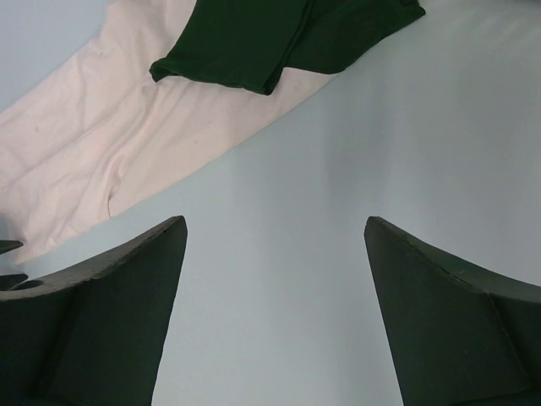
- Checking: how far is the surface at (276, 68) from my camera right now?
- 34.1 cm
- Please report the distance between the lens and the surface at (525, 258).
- 28.0 cm
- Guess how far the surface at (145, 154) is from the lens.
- 42.6 cm
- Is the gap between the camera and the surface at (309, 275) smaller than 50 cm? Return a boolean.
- True
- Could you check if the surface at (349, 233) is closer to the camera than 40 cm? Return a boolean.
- True
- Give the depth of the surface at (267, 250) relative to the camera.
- 36.6 cm
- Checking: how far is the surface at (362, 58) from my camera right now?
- 33.4 cm
